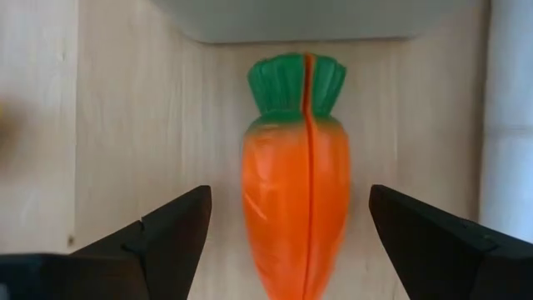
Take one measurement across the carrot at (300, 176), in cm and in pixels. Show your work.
Physical size ≈ 3.6 cm
Endpoints: (242, 176), (350, 176)
Size in the image = 350 − 242 = 108 px
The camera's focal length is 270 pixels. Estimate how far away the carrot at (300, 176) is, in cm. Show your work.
Depth = focal length × physical size / size in the image = 270 × 3.6 / 108 = 9.0 cm
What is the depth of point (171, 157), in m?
0.116
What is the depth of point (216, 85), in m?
0.116
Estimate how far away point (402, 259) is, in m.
0.087
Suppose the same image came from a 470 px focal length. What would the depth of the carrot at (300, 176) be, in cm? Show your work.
Depth = focal length × physical size / size in the image = 470 × 3.6 / 108 = 15.7 cm
